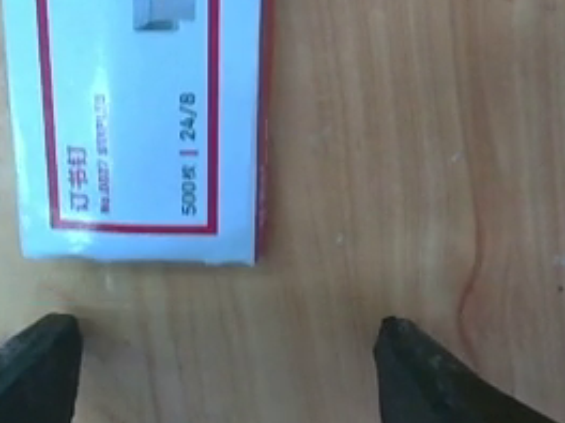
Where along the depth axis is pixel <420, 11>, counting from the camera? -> 13.2 cm
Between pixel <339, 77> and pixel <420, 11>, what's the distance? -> 1.6 cm
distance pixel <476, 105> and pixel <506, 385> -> 5.4 cm
